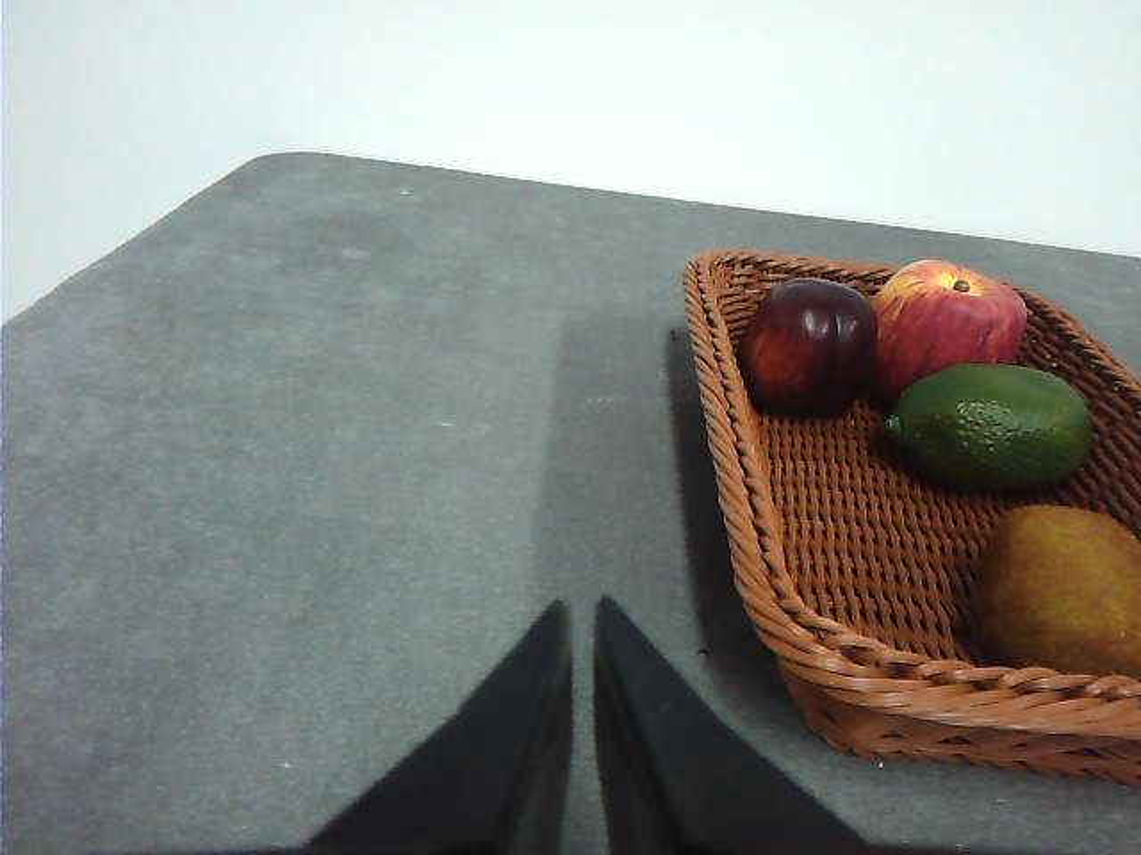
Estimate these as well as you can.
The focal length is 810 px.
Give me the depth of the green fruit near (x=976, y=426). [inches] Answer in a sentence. The green fruit near (x=976, y=426) sits 13 inches from the camera.
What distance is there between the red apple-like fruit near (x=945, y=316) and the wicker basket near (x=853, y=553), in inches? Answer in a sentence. As the crow flies, the red apple-like fruit near (x=945, y=316) to the wicker basket near (x=853, y=553) is 5 inches.
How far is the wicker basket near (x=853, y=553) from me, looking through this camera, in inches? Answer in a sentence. Measured from the camera, the wicker basket near (x=853, y=553) is 12 inches away.
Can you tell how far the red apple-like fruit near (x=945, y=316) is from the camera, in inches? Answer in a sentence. The red apple-like fruit near (x=945, y=316) lies at roughly 14 inches from the camera.
